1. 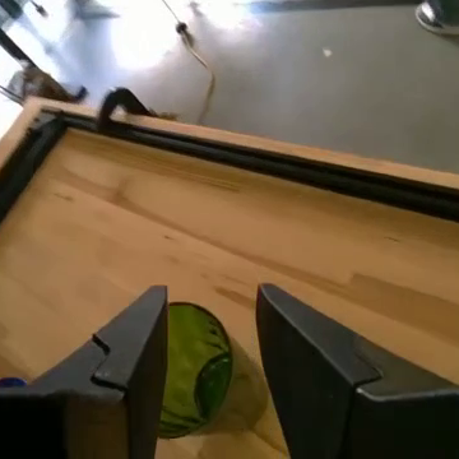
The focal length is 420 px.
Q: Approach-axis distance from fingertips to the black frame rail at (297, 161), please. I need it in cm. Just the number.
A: 33.1
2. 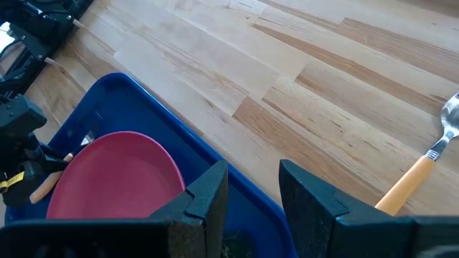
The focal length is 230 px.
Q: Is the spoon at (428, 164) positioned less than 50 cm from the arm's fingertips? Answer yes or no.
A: yes
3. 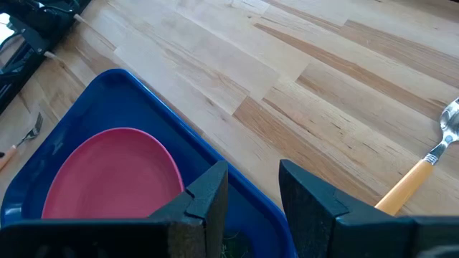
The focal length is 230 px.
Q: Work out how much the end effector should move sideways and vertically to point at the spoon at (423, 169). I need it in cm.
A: 19.2 to the right, 7.2 down
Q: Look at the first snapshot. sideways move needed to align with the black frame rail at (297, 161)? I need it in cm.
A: 11.3 to the right
